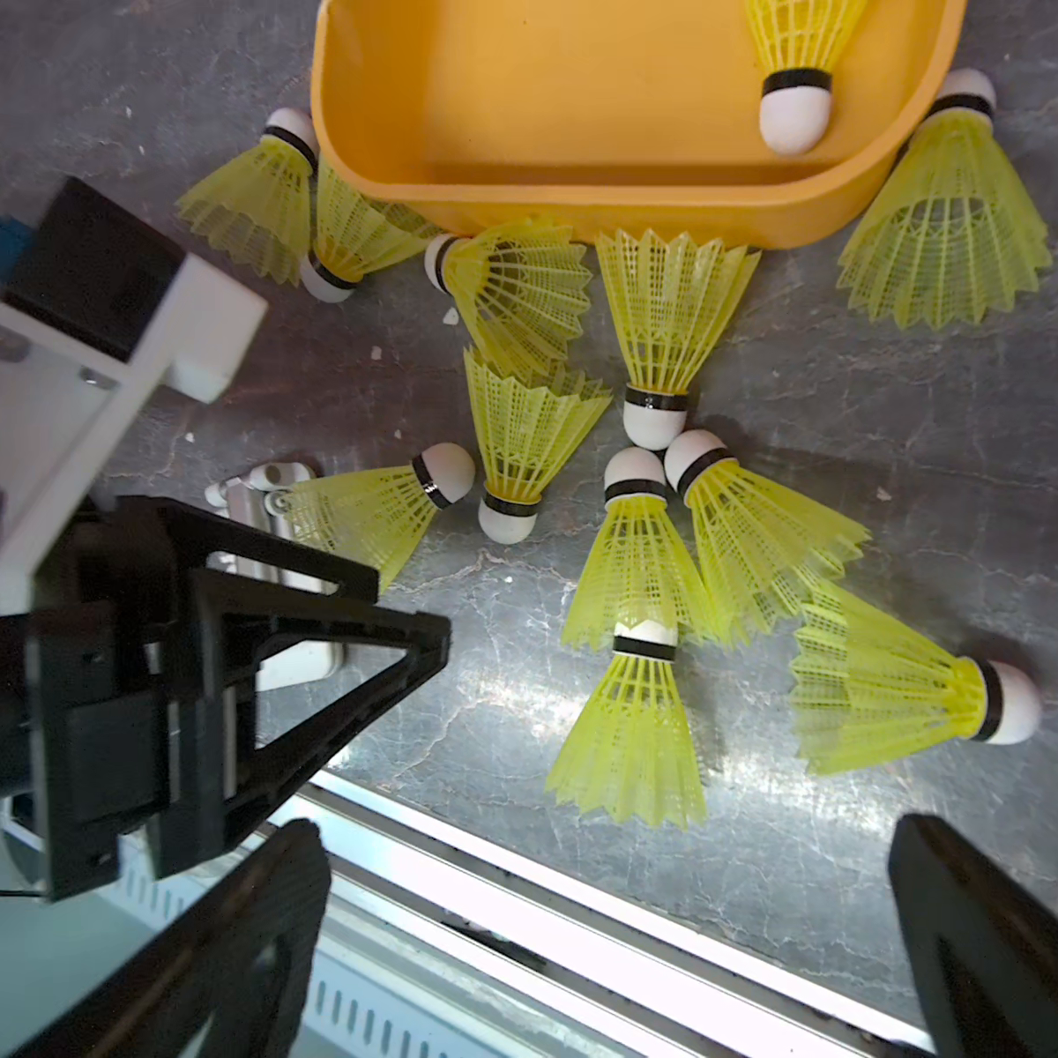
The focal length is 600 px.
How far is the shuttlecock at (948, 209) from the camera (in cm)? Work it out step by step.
Actual size ≈ 5.7 cm
Opposite edges: (891, 175), (1044, 267)
Size in pixels = sqrt((1044 - 891)^2 + (267 - 175)^2) = 179 px
Depth = focal length * actual size / size in pixels = 600 * 5.7 / 179 = 19.1 cm
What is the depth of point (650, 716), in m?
0.233
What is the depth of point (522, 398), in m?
0.240
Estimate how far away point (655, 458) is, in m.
0.255
